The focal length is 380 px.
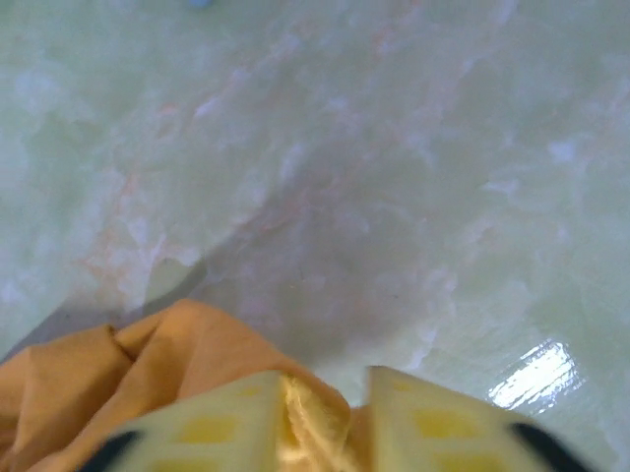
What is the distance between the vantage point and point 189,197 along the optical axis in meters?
0.198

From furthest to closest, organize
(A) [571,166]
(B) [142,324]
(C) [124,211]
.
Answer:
(C) [124,211] → (B) [142,324] → (A) [571,166]

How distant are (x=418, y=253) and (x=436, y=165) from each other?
40mm

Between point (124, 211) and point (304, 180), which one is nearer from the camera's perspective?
point (304, 180)

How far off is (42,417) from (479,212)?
8.71 inches

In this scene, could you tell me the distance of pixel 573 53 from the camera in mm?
161

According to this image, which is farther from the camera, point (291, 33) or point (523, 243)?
point (291, 33)

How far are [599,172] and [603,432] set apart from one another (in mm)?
109

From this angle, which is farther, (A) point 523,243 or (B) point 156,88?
(B) point 156,88

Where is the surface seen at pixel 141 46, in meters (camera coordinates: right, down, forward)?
(-0.095, -0.102, 0.203)

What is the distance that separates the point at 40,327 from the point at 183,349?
0.113 m

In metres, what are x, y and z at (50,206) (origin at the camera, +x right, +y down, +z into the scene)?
(-0.152, -0.017, 0.216)

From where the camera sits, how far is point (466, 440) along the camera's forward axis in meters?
0.062

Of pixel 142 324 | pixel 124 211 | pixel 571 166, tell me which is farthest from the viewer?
pixel 124 211

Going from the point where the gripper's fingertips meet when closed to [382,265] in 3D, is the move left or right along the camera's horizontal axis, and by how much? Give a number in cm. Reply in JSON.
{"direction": "right", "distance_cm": 2.8}

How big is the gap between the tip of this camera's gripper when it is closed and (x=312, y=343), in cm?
9.4

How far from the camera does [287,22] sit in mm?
187

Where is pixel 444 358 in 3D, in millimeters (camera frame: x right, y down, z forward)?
(57, 55, 173)

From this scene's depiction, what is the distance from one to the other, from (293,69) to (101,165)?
0.117 metres

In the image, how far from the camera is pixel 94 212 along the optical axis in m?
0.210

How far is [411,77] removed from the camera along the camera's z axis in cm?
17.5

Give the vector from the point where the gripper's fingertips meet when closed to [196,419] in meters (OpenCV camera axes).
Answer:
(-0.024, -0.002, -0.022)

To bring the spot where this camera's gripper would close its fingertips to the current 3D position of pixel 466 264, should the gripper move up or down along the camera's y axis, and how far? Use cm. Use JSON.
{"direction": "up", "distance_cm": 2.4}

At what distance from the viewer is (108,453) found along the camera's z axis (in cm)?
5.9

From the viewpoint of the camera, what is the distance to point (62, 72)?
21.4cm

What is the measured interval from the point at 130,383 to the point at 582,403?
195 mm

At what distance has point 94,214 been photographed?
0.210 m
